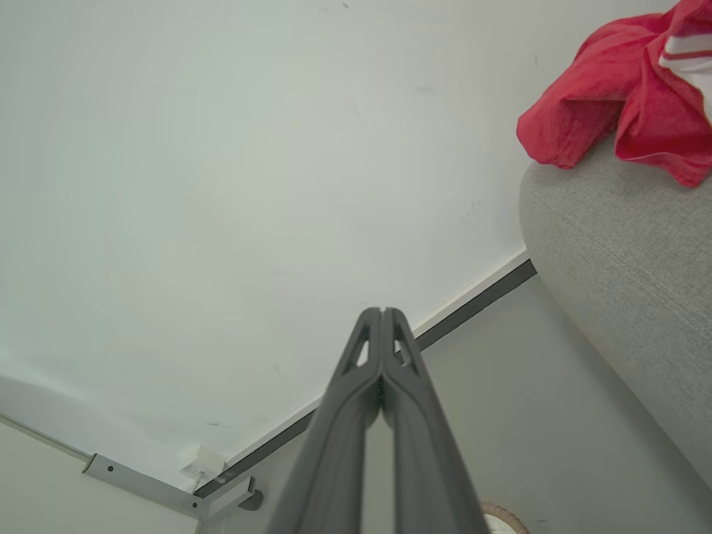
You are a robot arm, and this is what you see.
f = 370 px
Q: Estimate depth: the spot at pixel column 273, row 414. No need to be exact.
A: Somewhere near 941 millimeters.
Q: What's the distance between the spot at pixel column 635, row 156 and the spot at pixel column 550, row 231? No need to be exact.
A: approx 118 millimeters
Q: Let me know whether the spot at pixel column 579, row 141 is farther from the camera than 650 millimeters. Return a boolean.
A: False
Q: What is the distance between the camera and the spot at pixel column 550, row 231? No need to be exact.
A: Maybe 336 millimeters.
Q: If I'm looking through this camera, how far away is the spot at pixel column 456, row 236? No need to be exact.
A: Looks like 703 millimeters.
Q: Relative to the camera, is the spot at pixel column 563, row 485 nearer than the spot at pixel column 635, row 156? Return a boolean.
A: False
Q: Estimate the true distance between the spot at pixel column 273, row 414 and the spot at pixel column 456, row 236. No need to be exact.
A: Around 659 millimeters.
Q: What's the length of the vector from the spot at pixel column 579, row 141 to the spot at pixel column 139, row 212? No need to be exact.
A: About 697 millimeters, straight-line.
